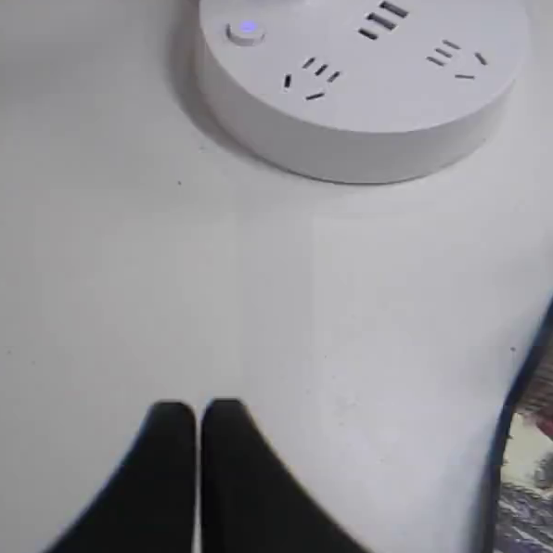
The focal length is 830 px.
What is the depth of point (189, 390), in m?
0.306
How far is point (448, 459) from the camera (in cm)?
29.1
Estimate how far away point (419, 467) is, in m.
0.289
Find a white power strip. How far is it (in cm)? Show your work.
Location: (361, 66)
Opposite edges: (199, 79), (515, 79)
Size in the image = 515 − 199 = 316 px
Physical size ≈ 13.6 cm
Distance = focal length × physical size ÷ size in the image = 830 × 13.6 ÷ 316 = 35.7 cm
